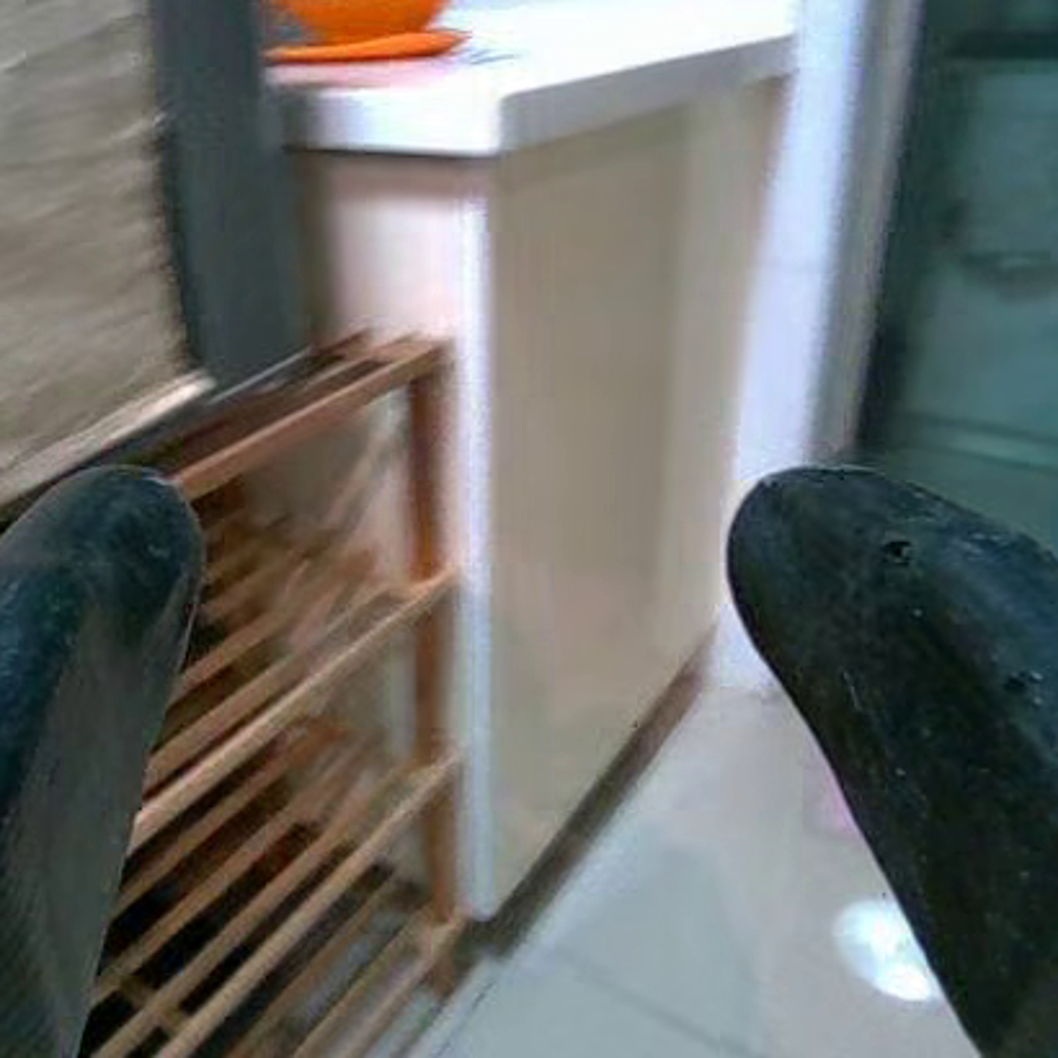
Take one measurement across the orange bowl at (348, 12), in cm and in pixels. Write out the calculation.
Physical span: about 14.1 cm
Opposite edges: (286, 16), (443, 8)
Span in the image = sqrt((443 - 286)^2 + (16 - 8)^2) = 157 px
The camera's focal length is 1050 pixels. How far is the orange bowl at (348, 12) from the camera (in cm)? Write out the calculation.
Depth = focal length * physical span / span in the image = 1050 * 14.1 / 157 = 94.3 cm
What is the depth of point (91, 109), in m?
0.453
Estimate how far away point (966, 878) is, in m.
0.070
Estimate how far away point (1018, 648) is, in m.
0.065
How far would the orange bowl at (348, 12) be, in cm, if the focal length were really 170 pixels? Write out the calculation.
Depth = focal length * physical span / span in the image = 170 * 14.1 / 157 = 15.3 cm
